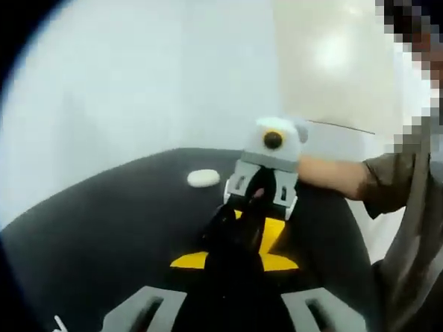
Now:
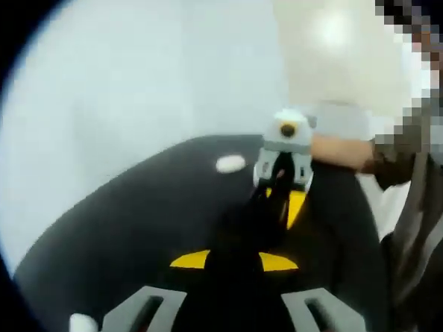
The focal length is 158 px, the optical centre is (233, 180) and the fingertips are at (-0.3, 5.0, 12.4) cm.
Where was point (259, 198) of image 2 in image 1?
[225, 220]
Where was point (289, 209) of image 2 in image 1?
[263, 237]
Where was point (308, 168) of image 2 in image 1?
[291, 190]
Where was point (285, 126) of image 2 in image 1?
[269, 134]
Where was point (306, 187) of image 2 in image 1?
[286, 213]
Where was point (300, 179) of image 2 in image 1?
[281, 203]
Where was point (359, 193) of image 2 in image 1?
[348, 218]
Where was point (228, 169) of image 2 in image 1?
[200, 183]
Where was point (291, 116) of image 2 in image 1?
[278, 123]
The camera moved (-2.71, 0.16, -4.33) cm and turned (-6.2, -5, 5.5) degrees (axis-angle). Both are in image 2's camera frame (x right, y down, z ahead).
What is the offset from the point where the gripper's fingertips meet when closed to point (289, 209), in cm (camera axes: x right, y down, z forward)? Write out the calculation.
Same point in image 1: (263, 237)
Lens distortion: too large to triangulate
Estimated depth ≈ 18.1 cm
Right of the camera ≈ 6.8 cm
Down from the camera ≈ 3.5 cm
From the fingertips = (right, down, depth) − fingertips = (6.8, 3.5, 18.1) − (-0.3, 5.0, 12.4) = (7.1, -1.5, 5.7) cm
Would the fingertips close on that exact spot? no
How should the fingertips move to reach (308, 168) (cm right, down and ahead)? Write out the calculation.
Same point in image 1: (291, 190)
Lens distortion: small
Corrected for the turn = (291, 190) rotated by (6.2, 5, -5.5) degrees = (307, 166)
Shift in y = 166 − 168 = -2 px, too small to triangulate
Estimated depth ≈ 22.1 cm
Right of the camera ≈ 11.4 cm
Down from the camera ≈ -1.8 cm
From the fingertips = (right, down, depth) − fingertips = (11.4, -1.8, 22.1) − (-0.3, 5.0, 12.4) = (11.7, -6.8, 9.7) cm
Would the fingertips close on that exact spot? no
